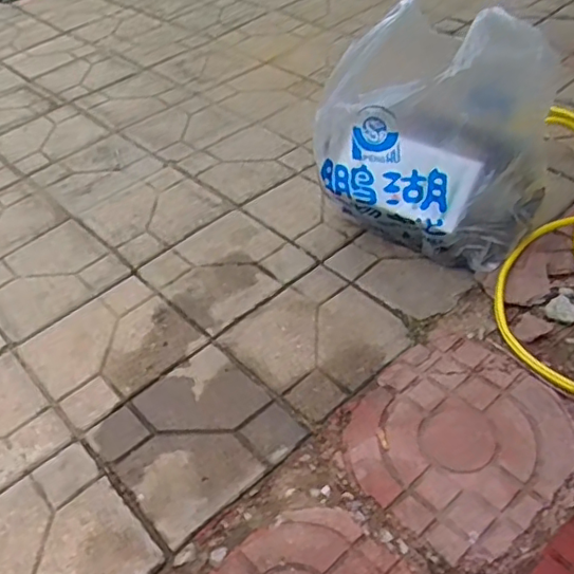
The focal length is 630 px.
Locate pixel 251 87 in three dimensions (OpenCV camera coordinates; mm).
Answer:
(-91, -505, 1590)

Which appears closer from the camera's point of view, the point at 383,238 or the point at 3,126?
the point at 383,238

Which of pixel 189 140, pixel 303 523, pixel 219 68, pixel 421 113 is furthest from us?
pixel 219 68

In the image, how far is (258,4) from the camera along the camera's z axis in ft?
6.47

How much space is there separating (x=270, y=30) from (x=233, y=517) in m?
1.51

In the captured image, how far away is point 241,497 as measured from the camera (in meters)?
0.80

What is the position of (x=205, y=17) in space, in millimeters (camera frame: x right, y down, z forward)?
(-248, -822, 1921)

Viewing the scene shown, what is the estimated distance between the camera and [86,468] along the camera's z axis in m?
0.85

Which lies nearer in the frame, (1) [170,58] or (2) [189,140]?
(2) [189,140]

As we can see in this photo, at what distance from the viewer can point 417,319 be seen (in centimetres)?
96.1

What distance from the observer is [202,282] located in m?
1.07

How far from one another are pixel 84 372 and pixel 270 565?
42.4 centimetres

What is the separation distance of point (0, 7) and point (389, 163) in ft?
6.15

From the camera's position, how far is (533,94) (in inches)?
35.87

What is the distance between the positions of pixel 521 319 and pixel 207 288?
19.88 inches

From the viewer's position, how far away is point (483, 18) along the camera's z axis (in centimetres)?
84.3

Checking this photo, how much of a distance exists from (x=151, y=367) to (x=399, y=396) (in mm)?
372

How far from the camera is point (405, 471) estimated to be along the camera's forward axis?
0.79 metres

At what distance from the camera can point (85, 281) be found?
3.648 ft

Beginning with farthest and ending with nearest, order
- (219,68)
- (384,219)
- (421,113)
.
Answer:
(219,68) > (384,219) > (421,113)

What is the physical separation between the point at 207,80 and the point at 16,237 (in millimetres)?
692

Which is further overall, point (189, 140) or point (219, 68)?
point (219, 68)

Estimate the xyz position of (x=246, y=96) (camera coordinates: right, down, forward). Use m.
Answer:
(-0.099, -0.471, 1.557)
